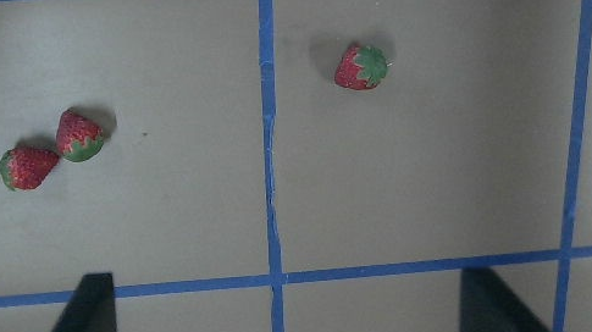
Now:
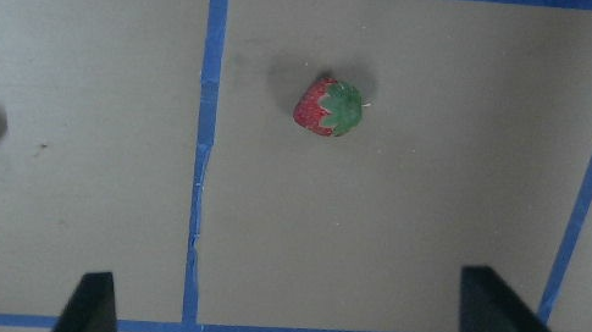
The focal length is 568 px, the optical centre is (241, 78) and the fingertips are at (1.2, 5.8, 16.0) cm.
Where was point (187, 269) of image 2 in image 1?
[268, 224]
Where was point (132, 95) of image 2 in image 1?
[208, 83]
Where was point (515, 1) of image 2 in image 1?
out of view
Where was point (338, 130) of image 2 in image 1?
[372, 81]
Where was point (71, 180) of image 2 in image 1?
[169, 159]
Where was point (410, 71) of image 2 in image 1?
[418, 32]
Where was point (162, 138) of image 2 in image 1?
[236, 114]
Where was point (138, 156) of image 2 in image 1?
[219, 132]
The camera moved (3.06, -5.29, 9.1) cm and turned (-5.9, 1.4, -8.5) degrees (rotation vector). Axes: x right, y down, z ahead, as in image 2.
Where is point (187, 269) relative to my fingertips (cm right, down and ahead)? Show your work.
Match in image 1: (268, 224)
Lens distortion: small
With the camera's turn undone = (268, 224) rotated by (5.9, -1.4, 8.5) degrees = (237, 164)
Parallax in y = 164 - 269 = -105 px
Pixels from centre = 164 - 78 = 86 px
Depth = (focal length * move down - pixels from centre * move ahead) / parallax = (568 * (-5.29) - 86 * 9.1) / (-105) = (-3004.72 - 782.6) / (-105) = -3787.32 / (-105) = 36.1 cm
Right of the camera = (x - centre x) * depth / focal length = (187 - 241) * 36.1 / 568 = -3.4 cm
Down from the camera = (y - centre y) * depth / focal length = (269 - 78) * 36.1 / 568 = 12.1 cm
Offset = (right, down, depth) - fingertips = (-3.4, 12.1, 36.1) - (1.2, 5.8, 16.0) = (-4.6, 6.3, 20.1) cm
Would the fingertips close on that exact spot? no
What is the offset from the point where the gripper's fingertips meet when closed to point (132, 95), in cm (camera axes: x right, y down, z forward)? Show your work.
Match in image 1: (208, 83)
Lens distortion: small
With the camera's turn undone = (208, 83) rotated by (5.9, -1.4, 8.5) degrees = (198, 19)
Parallax in y = 19 - 95 = -76 px
Pixels from centre = 19 - 78 = -59 px
Depth = (focal length * move down - pixels from centre * move ahead) / parallax = (568 * (-5.29) - (-59) * 9.1) / (-76) = (-3004.72 - (-536.9)) / (-76) = -2467.82 / (-76) = 32.5 cm
Right of the camera = (x - centre x) * depth / focal length = (132 - 241) * 32.5 / 568 = -6.2 cm
Down from the camera = (y - centre y) * depth / focal length = (95 - 78) * 32.5 / 568 = 1.0 cm
Offset = (right, down, depth) - fingertips = (-6.2, 1.0, 32.5) - (1.2, 5.8, 16.0) = (-7.4, -4.8, 16.5) cm
Would the fingertips close on that exact spot? no
